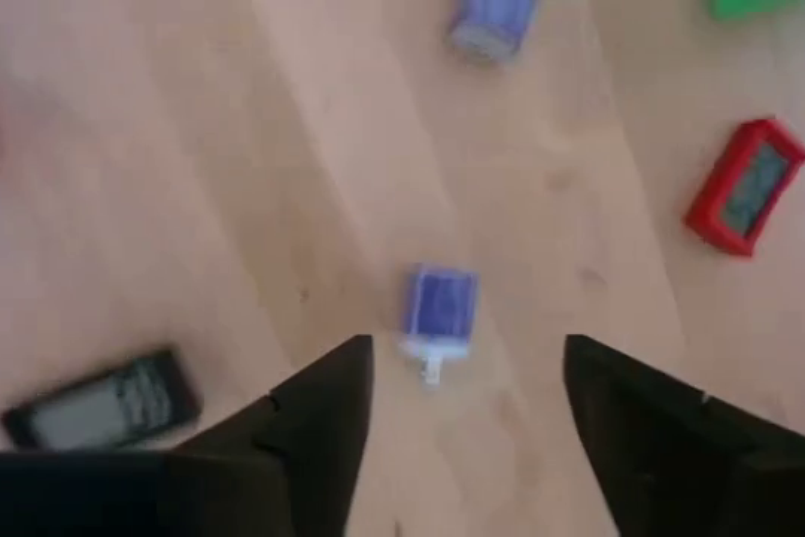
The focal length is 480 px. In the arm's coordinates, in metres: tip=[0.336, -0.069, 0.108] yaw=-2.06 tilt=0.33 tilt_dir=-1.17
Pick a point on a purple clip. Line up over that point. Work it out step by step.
Purple clip: pixel (439, 311)
Spot straight below the gripper: (393, 288)
Gap right in the picture ≈ 0.021 m
Gap up in the picture ≈ -0.012 m
Picture right, in the arm's axes = (cos(yaw), sin(yaw)) = (cos(-2.06), sin(-2.06)) = (-0.470, -0.883)
Picture up, in the arm's axes = (-sin(yaw), cos(yaw)) = (0.883, -0.470)
Move = gap right × picture right + gap up × picture up = 0.021 × (-0.470, -0.883) + (-0.012) × (0.883, -0.470) = (-0.020, -0.013) m
Target = tip + move = (0.336, -0.069) + (-0.020, -0.013) = (0.316, -0.082) m
Length of the move = √((-0.020)² + (-0.013)²) = 0.024 m
Lined up to begin with (within 0.02 m)? 0.024 ≥ 0.02, so no
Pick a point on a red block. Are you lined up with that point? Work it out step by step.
Red block: pixel (749, 188)
Spot straight below the gripper: (393, 288)
Gap right in the picture ≈ 0.187 m
Gap up in the picture ≈ 0.047 m
Picture right, in the arm's axes = (cos(yaw), sin(yaw)) = (cos(-2.06), sin(-2.06)) = (-0.470, -0.883)
Picture up, in the arm's axes = (-sin(yaw), cos(yaw)) = (0.883, -0.470)
Move = gap right × picture right + gap up × picture up = 0.187 × (-0.470, -0.883) + 0.047 × (0.883, -0.470) = (-0.046, -0.187) m
Target = tip + move = (0.336, -0.069) + (-0.046, -0.187) = (0.290, -0.256) m
Length of the move = √((-0.046)² + (-0.187)²) = 0.193 m
Lined up (within 0.02 m)? 0.193 ≥ 0.02, so no
